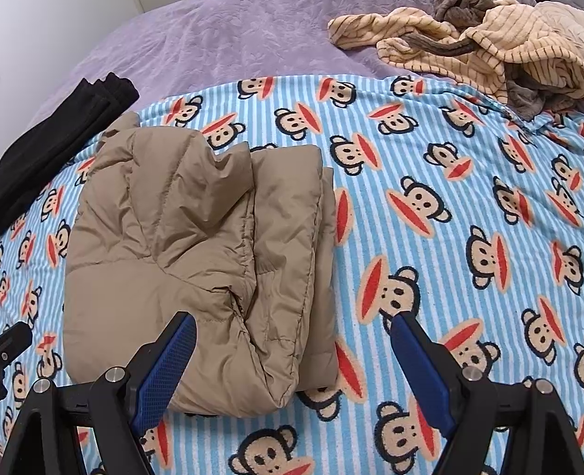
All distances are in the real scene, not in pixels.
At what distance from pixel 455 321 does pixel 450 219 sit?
0.13 m

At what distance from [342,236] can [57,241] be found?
17.73 inches

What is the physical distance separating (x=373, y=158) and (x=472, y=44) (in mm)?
408

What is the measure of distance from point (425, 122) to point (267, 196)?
13.85 inches

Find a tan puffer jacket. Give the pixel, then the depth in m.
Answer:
(198, 248), 0.222 m

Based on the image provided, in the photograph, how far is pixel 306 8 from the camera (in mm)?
555

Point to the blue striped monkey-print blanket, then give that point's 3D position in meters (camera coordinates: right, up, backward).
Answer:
[463, 211], at (0.228, 0.035, -0.328)

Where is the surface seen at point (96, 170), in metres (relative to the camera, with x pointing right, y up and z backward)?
(-0.221, 0.075, -0.258)

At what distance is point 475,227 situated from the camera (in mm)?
316

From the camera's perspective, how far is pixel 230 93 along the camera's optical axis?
1.535ft

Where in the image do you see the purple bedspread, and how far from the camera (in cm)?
(263,16), 57.3 cm

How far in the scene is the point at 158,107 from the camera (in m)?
0.47

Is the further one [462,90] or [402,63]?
[402,63]

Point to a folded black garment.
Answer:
(49, 151)

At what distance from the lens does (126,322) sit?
0.18 meters

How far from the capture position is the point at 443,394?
2.54 inches

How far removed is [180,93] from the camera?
1.699ft

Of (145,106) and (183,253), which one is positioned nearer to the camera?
(183,253)

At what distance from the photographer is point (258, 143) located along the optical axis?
411 millimetres

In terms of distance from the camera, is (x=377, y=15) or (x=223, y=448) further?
(x=377, y=15)

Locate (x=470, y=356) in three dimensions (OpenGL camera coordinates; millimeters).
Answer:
(190, -127, -240)
